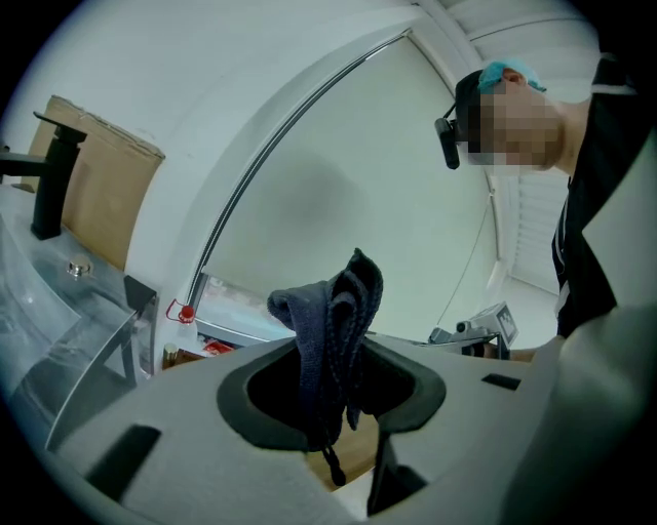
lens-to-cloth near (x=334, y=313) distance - 0.089m.
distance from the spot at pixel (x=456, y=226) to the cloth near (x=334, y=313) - 1.316m.
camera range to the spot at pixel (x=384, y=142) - 0.553m.
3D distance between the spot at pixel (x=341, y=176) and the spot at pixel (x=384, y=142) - 0.287m.
